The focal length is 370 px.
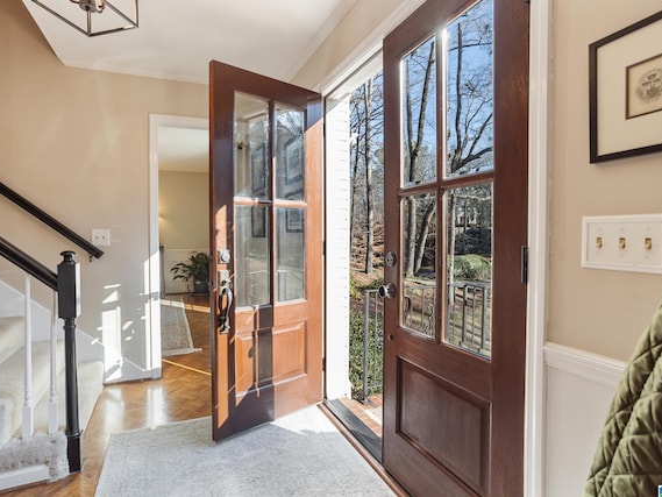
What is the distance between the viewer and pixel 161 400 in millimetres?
2582

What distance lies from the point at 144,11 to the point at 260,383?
2329mm

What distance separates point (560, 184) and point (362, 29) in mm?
1457

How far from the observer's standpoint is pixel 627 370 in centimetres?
54

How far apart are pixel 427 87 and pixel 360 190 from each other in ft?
10.3

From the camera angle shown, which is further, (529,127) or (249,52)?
(249,52)

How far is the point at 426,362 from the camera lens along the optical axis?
5.00ft

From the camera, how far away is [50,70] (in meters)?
2.67

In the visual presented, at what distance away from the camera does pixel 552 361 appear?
1.03m

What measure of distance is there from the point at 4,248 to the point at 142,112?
5.63 ft

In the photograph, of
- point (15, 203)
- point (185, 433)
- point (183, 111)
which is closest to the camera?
point (185, 433)

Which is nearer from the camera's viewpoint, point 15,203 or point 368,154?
point 15,203

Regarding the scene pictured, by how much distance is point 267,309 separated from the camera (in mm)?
2211

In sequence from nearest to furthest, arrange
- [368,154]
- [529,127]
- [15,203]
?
[529,127] < [15,203] < [368,154]

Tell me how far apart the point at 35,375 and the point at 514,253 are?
251cm

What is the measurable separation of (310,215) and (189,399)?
160 centimetres

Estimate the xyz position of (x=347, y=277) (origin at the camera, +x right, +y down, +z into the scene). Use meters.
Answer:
(0.11, 0.21, 2.62)

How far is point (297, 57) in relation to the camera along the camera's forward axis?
9.10 feet

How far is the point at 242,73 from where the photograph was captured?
6.76ft

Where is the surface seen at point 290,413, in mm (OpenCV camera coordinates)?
(-264, 1061, 2351)

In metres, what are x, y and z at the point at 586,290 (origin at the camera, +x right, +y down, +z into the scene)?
(0.65, 0.11, 0.96)

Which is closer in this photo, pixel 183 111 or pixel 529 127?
pixel 529 127

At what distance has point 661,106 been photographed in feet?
2.66
